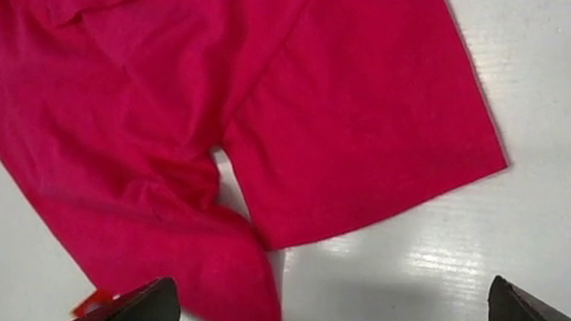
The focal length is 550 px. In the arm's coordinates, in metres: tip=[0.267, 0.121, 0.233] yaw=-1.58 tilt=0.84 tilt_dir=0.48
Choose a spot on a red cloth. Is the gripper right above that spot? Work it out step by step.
Red cloth: pixel (135, 31)
Spot straight below the gripper: (512, 203)
Offset right in the picture ≈ -0.302 m
Offset up in the picture ≈ 0.126 m
Picture right, in the arm's axes = (cos(yaw), sin(yaw)) = (cos(-1.58), sin(-1.58)) = (-0.009, -1.000)
Picture up, in the arm's axes = (-sin(yaw), cos(yaw)) = (1.000, -0.009)
Move = offset right * picture right + offset up * picture up = -0.302 * (-0.009, -1.000) + 0.126 * (1.000, -0.009) = (0.129, 0.301) m
Target = tip + move = (0.267, 0.121) + (0.129, 0.301) = (0.396, 0.422) m
Distance to move = sqrt(0.129^2 + 0.301^2) = 0.327 m
Lined up (within 0.02 m)? 0.327 >= 0.02, so no
